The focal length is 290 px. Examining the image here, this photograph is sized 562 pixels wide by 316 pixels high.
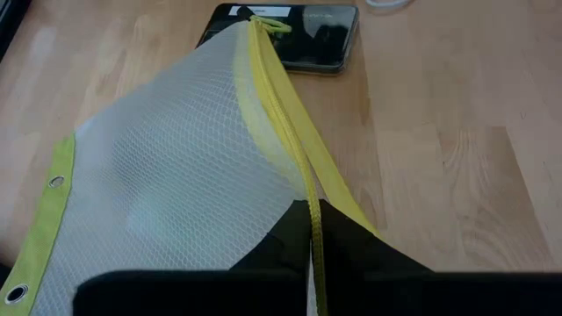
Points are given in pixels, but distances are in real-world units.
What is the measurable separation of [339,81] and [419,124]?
75 mm

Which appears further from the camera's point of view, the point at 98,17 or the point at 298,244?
the point at 98,17

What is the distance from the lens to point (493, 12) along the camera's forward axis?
232 millimetres

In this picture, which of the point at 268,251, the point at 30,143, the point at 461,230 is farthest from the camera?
the point at 30,143

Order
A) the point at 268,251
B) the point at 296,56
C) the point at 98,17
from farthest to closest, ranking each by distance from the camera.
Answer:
the point at 98,17, the point at 296,56, the point at 268,251

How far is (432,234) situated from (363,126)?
3.56 inches

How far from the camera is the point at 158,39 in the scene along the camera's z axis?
0.33 m

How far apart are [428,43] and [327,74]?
8.7 cm

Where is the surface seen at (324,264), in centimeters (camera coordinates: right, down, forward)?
(1.3, 3.1, 8.6)

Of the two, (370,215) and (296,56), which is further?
(296,56)

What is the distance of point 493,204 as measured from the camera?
7.03 inches

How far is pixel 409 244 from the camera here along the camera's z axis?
0.18 meters

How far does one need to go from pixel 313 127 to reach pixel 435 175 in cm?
9.4

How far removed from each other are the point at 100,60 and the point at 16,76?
0.441 ft

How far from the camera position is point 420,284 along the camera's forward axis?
0.121ft

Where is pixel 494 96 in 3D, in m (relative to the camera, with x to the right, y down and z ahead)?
(0.154, -0.047, 0.205)

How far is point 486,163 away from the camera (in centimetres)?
18.9

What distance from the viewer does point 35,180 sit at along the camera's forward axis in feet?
0.94

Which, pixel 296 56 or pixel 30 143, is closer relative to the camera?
pixel 296 56

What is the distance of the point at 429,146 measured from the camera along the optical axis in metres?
0.20

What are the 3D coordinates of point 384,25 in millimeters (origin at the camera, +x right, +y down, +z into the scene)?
(91, -123, 255)

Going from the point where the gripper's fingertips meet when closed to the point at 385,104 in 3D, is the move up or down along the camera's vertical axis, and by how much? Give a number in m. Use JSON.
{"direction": "up", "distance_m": 0.063}

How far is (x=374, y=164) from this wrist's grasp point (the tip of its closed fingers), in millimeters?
115

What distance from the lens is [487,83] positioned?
0.21 m

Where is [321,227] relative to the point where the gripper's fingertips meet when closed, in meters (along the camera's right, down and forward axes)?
(0.001, 0.001, -0.025)

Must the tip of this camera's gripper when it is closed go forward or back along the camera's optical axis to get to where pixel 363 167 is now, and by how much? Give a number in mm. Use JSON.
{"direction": "forward", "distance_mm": 99}

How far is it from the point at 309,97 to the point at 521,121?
152 mm
